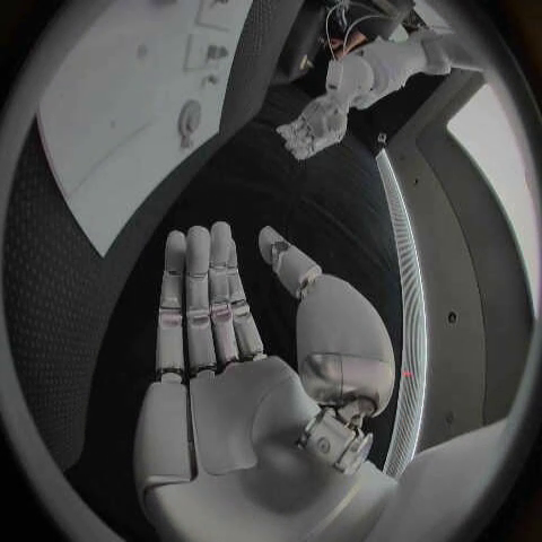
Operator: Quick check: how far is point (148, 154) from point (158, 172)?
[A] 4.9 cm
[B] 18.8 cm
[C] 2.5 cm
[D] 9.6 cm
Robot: A
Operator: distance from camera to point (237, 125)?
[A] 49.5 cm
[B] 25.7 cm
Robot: A
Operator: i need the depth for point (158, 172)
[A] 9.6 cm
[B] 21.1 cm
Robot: B
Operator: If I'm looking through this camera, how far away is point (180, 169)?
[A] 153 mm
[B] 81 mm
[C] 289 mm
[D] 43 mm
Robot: C
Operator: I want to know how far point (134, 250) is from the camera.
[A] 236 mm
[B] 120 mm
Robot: A
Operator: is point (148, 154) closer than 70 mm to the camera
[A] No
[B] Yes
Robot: A
